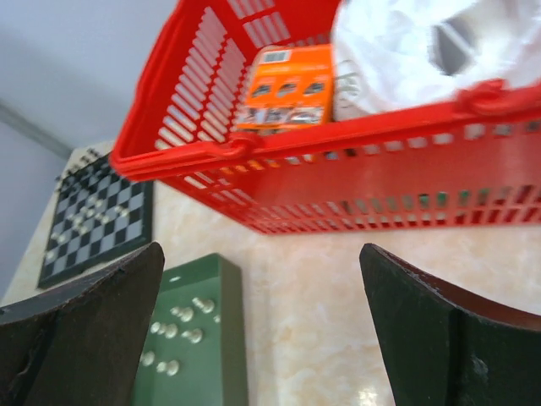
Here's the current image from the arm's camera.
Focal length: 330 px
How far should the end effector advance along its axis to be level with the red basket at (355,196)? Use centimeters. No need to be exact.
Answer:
13 centimeters
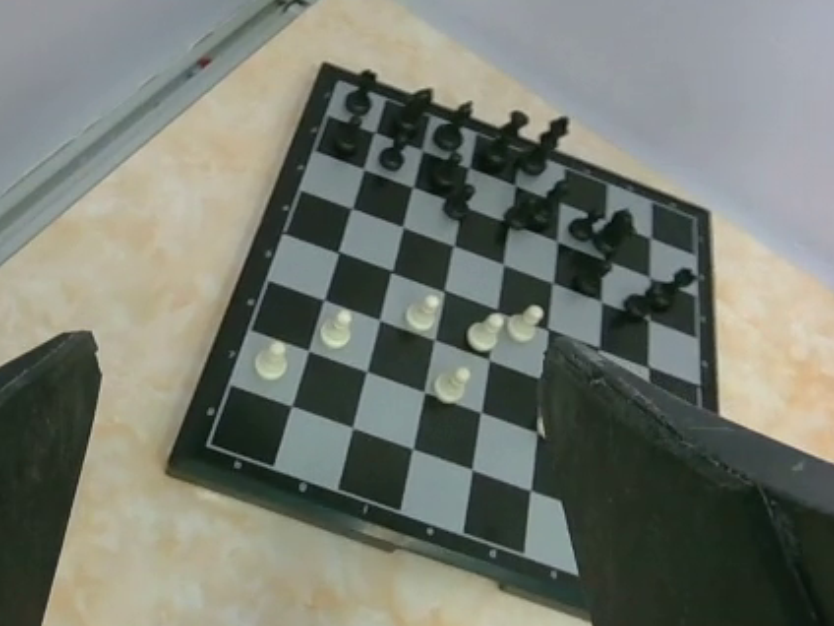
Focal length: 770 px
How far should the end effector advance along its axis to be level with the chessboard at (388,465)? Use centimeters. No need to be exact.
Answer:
8 centimeters
